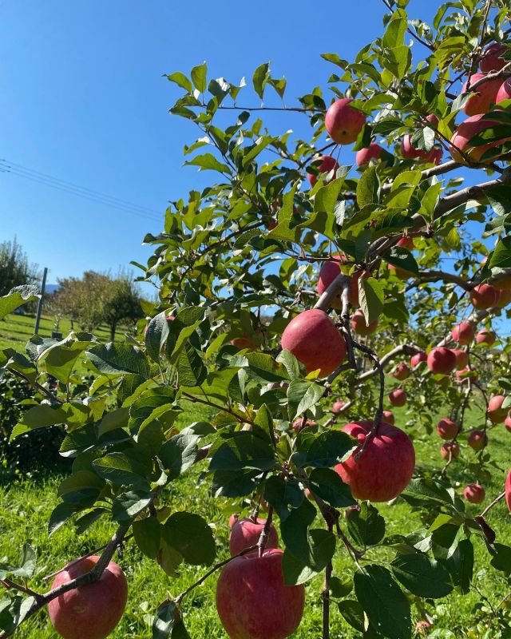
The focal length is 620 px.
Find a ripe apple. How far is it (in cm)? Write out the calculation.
Pixel: (378, 462)
Opposite edges: (370, 501), (386, 423)
Size in the image = √((386 − 370)² + (501 − 423)²) = 80 px
Physical size ≈ 8.7 cm
Distance from the camera = focal length × physical size / size in the image = 620 × 8.7 / 80 = 67.4 cm
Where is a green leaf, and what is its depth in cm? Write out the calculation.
Pixel: (119, 359)
Opposite edges: (86, 353), (148, 365)
Size in the image = √((148 − 86)² + (365 − 353)²) = 63 px
Physical size ≈ 6.3 cm
Distance from the camera = focal length × physical size / size in the image = 620 × 6.3 / 63 = 62.0 cm
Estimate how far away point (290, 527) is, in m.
0.520
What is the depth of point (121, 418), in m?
0.576
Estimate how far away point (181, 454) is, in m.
0.554
